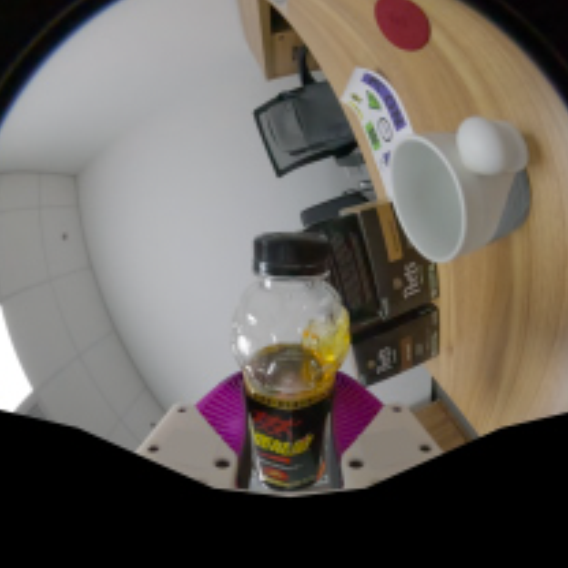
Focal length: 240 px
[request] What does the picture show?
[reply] A gripper holds a clear plastic bottle with a black cap, with a wooden table, a mug and dark boxes behind it.
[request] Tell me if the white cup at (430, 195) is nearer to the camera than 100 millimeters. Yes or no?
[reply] No.
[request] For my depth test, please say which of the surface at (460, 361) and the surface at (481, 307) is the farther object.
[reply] surface at (460, 361)
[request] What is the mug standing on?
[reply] The wooden table.
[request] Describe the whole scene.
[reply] A wide-angle, sideways view shows a room with white walls, a dark chair and a wooden table. On the table are a white and grey mug, dark boxes, a sheet of colourful stickers and a red disc. In front, a gripper with purple fingers holds a bottle with a black cap and a little dark liquid inside.
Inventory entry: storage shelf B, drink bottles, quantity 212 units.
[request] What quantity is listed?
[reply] The listed quantity is 212 units.
